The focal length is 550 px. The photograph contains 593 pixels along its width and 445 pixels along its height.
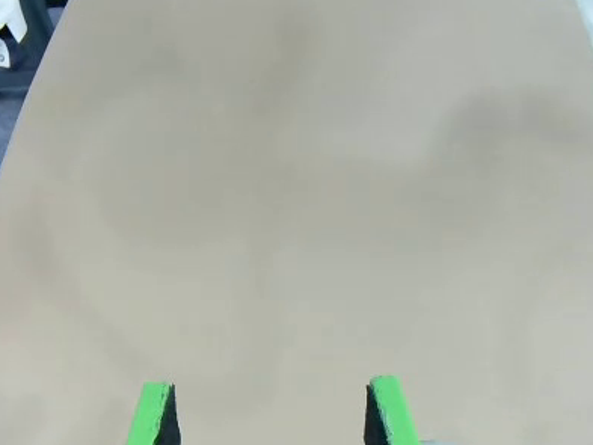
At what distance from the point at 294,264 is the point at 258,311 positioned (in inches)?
1.85

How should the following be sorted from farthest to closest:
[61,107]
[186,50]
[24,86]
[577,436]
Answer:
[24,86] → [186,50] → [61,107] → [577,436]

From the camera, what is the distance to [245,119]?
0.471 m

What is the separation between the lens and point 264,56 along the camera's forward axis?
50.4 cm

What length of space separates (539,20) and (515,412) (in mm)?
454

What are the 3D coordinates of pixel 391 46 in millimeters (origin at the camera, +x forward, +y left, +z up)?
(529, -97, 179)

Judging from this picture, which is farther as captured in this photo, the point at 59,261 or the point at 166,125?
the point at 166,125

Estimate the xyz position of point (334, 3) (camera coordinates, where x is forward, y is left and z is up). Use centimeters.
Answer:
(54.6, -4.1, 23.1)

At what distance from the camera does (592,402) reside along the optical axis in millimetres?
400

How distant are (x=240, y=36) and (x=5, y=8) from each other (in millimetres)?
968

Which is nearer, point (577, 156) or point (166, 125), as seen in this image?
point (166, 125)

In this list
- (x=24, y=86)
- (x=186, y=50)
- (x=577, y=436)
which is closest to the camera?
(x=577, y=436)

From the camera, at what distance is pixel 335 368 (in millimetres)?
390

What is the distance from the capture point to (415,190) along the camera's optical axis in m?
0.461

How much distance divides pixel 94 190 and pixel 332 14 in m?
0.299

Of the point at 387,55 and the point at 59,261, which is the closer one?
the point at 59,261

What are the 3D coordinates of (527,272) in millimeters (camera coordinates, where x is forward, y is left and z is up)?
(443, -200, -40)

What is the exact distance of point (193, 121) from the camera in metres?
0.465

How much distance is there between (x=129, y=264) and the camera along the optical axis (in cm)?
40.5

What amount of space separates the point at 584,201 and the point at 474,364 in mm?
208

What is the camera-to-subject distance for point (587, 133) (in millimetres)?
520

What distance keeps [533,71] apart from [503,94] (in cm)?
6.2

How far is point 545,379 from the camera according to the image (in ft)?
1.328
